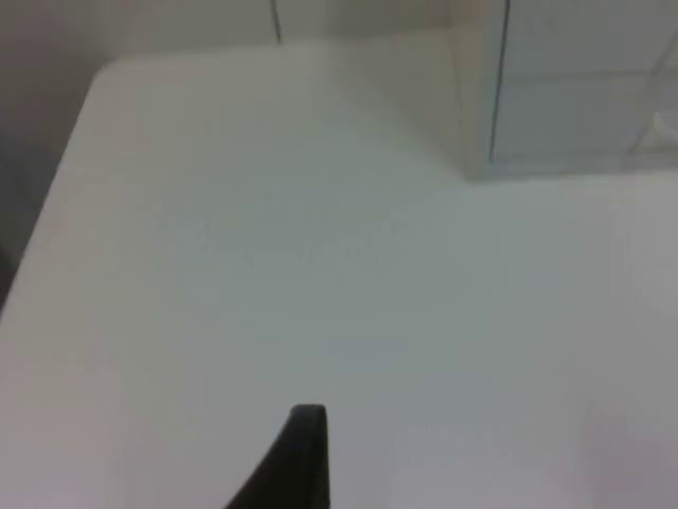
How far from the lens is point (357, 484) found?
1.398 feet

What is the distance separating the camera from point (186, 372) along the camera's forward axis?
0.50 meters

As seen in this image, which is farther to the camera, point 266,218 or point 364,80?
point 364,80

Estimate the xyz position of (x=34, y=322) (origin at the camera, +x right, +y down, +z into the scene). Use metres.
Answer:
(-0.257, 0.047, 0.546)

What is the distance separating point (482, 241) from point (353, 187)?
0.449 ft

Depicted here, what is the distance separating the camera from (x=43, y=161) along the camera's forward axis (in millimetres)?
866

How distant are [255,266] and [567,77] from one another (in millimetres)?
291

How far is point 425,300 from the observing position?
0.52 metres

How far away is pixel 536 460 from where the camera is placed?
16.77 inches

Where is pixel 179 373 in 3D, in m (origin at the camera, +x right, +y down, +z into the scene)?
(-0.125, 0.082, 0.498)

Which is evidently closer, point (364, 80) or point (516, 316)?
point (516, 316)

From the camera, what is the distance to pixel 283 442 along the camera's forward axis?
10.1cm

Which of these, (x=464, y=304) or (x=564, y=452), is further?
(x=464, y=304)

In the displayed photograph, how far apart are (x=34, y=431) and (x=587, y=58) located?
0.49 m

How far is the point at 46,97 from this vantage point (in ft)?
2.60

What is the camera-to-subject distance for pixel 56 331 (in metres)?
0.54

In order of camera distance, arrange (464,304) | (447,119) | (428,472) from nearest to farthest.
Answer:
(428,472) → (464,304) → (447,119)

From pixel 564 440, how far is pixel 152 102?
0.57 meters

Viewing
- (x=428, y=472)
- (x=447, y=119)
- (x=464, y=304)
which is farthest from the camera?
(x=447, y=119)

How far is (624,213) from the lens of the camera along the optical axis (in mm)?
562

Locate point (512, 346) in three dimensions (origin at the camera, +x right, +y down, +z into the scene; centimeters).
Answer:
(12.6, 6.0, 48.6)

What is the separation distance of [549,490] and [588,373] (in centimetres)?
9.5

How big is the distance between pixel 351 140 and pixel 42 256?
1.030 feet
